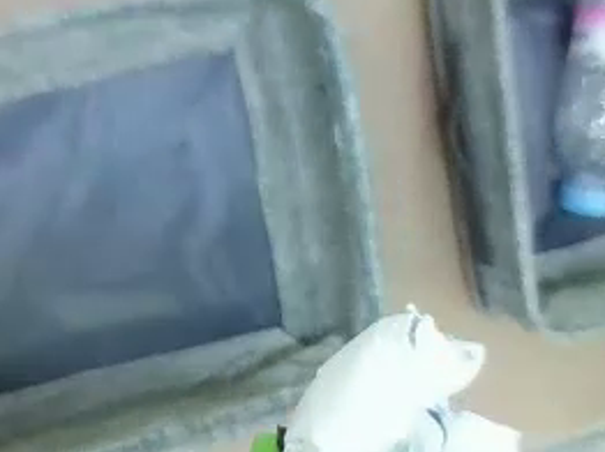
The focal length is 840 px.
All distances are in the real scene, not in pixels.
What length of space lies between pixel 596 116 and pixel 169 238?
25.5 cm

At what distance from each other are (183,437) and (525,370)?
0.807ft

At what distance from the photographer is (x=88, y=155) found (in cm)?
43.5

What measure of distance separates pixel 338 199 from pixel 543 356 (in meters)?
0.202

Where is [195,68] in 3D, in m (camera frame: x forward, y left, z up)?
(0.441, 0.057, 0.085)

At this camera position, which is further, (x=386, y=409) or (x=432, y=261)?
(x=432, y=261)

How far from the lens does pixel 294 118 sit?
45.3 cm

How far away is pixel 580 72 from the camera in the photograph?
46.9cm

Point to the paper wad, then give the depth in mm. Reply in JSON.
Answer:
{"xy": [379, 393], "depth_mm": 130}

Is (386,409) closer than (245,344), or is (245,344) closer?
(386,409)

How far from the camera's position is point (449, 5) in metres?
0.447

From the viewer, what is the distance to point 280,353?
469 millimetres

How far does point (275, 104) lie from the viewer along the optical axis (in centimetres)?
45.3

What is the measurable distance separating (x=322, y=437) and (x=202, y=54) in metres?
0.342

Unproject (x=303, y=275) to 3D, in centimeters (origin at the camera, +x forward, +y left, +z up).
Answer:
(47.1, -0.1, -2.8)

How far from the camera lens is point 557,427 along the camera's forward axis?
55.5 centimetres

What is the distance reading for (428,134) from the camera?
491mm

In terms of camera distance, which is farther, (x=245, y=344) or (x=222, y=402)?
(x=245, y=344)
